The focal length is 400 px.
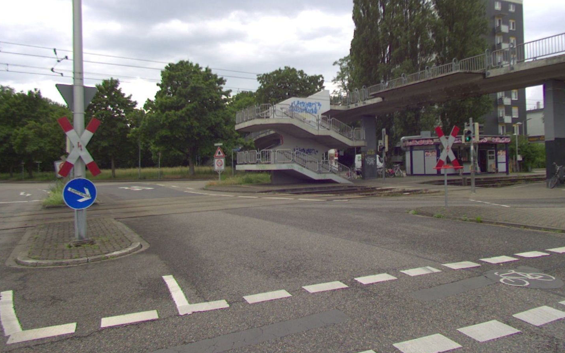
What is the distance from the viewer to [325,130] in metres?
29.6

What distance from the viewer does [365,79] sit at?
6054 cm

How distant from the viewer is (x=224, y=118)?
1779 inches

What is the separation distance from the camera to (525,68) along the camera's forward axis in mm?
18189

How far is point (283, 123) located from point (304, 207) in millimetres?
12029

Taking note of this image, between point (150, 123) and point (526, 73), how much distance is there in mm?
35295

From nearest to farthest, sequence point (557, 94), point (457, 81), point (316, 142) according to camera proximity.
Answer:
1. point (557, 94)
2. point (457, 81)
3. point (316, 142)

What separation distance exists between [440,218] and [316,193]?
13.0 metres

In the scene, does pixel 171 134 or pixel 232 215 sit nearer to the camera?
pixel 232 215

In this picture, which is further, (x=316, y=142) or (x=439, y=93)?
(x=316, y=142)

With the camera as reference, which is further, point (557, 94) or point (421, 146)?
point (421, 146)

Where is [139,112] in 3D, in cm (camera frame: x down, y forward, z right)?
(-689, 4400, -1583)

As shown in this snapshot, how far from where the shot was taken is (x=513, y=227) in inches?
321

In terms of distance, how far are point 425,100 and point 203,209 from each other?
16926 mm

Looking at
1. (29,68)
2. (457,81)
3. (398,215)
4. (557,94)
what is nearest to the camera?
(398,215)

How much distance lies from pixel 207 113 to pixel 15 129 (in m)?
39.3

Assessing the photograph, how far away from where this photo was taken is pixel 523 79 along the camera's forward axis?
64.1 ft

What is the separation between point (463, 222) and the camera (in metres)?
9.00

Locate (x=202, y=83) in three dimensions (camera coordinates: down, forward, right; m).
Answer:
(-10.07, 43.49, -8.88)

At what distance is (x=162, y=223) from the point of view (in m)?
11.1

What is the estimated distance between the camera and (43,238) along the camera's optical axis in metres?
8.57

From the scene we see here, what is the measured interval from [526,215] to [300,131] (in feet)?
58.7

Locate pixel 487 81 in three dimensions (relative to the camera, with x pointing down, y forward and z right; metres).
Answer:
(-4.97, 20.92, 11.05)
